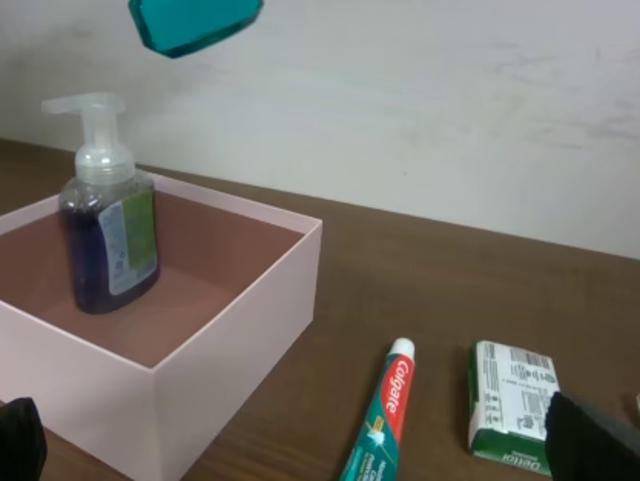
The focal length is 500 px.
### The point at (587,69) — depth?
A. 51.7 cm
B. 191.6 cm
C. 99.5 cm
A

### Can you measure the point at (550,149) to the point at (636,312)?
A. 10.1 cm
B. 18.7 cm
B

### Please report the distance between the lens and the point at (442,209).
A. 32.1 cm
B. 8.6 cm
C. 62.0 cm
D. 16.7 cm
C

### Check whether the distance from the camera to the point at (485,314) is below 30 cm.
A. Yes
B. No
B

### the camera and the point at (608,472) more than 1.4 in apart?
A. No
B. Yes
B

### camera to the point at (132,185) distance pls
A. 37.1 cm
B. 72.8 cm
A

